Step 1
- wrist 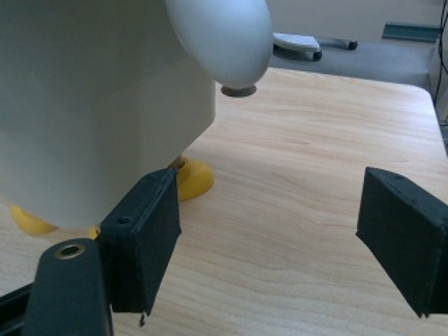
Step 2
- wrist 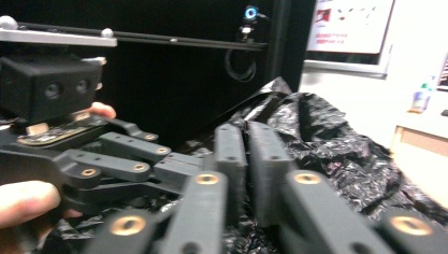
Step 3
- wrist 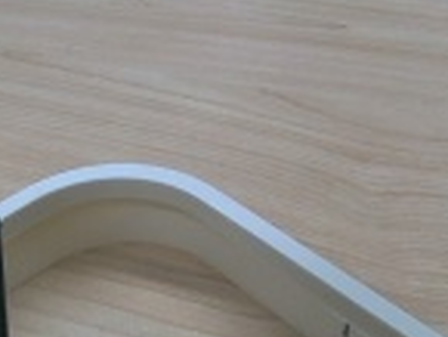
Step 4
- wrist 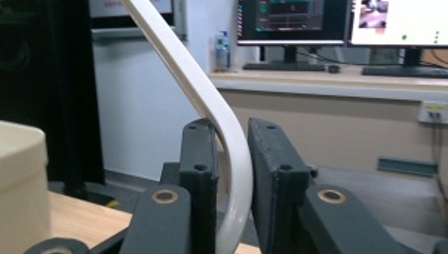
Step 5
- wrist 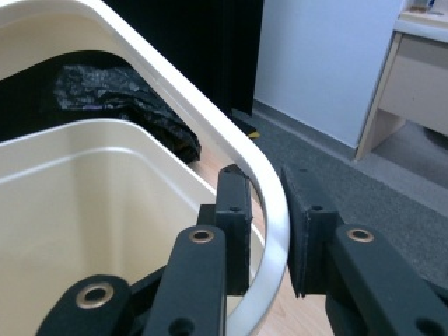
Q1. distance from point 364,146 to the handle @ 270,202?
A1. 1.647 meters

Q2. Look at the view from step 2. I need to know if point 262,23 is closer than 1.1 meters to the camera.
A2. nope

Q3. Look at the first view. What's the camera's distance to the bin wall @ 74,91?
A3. 0.117 meters

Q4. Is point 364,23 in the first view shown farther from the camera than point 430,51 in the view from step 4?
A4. nope

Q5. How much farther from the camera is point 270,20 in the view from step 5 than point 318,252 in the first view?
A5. 1.409 meters

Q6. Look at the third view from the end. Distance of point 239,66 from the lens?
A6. 0.284 meters

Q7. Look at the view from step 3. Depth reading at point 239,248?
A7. 0.179 meters

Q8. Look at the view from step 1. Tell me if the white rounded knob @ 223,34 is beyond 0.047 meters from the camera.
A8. yep

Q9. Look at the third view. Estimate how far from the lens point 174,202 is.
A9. 0.185 meters

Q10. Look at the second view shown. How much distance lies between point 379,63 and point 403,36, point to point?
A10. 0.166 meters

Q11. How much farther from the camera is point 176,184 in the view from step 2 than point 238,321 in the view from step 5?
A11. 0.047 meters

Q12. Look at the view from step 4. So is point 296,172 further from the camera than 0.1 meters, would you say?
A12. nope

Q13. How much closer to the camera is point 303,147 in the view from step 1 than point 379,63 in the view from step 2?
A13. 0.988 meters

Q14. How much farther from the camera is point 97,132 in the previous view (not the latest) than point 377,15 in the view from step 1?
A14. 0.467 meters

